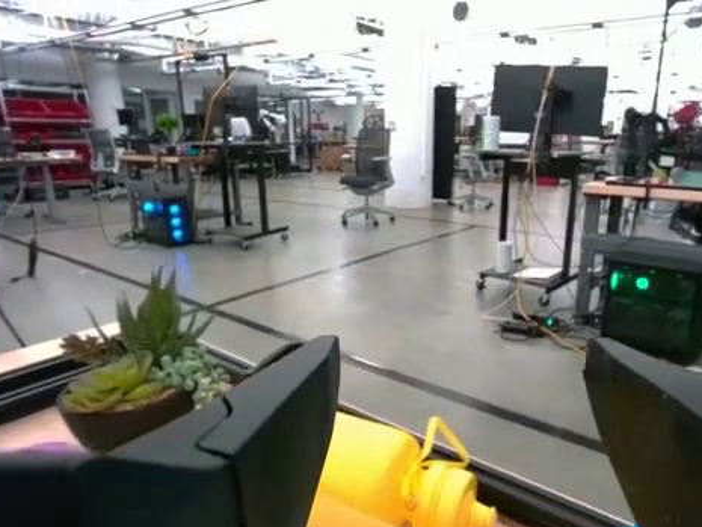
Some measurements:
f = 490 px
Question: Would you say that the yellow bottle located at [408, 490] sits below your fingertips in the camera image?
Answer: Yes.

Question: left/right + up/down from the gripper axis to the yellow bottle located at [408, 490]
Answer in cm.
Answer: 1.6 cm left, 17.6 cm down.

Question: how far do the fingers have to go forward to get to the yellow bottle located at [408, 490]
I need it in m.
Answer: Roughly 0.141 m.

